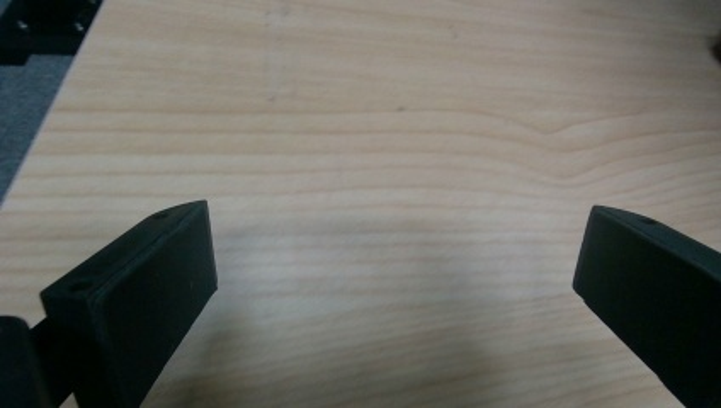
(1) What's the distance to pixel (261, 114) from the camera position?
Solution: I'd say 5.9 inches.
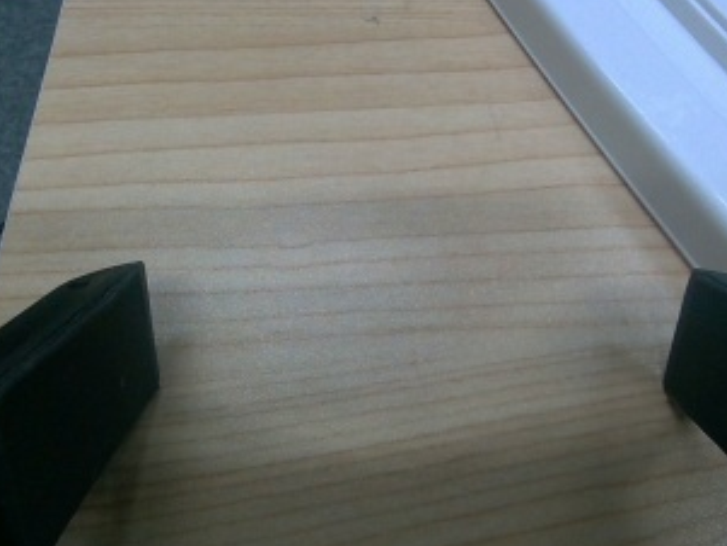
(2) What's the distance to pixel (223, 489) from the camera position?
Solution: I'd say 3.5 inches.
